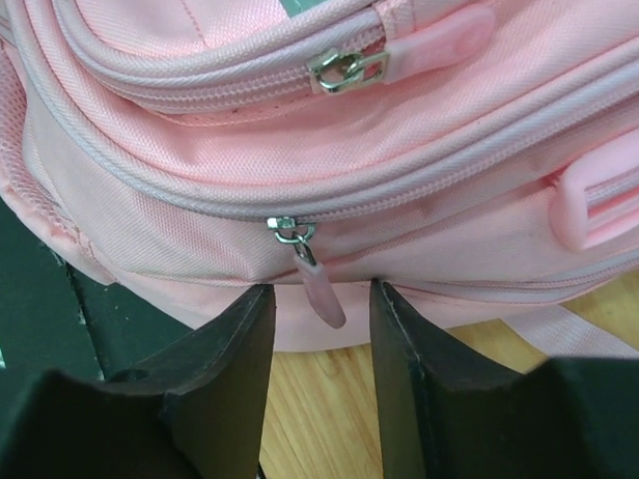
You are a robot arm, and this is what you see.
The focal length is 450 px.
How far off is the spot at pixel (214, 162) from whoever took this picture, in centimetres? 10.9 cm.
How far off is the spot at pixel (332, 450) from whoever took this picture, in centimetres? 23.4 cm.
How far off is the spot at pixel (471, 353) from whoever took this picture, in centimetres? 8.5 cm.
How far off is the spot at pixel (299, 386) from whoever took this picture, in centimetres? 24.0 cm.
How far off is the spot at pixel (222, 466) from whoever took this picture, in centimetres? 7.5 cm.
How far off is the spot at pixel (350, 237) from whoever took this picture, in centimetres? 13.1 cm.
